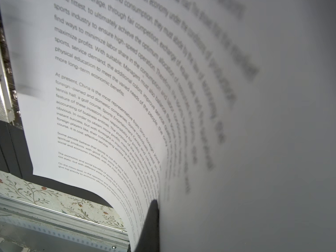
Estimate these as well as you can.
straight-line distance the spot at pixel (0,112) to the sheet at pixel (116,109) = 11.5 cm
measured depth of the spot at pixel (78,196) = 22.2 cm
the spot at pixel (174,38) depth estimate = 7.3 cm
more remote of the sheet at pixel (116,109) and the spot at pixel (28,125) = the spot at pixel (28,125)
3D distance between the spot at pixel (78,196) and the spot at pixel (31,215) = 16.5 cm
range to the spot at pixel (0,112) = 12.6 cm
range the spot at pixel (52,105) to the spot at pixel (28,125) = 5.7 cm
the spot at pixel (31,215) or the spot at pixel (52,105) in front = the spot at pixel (52,105)
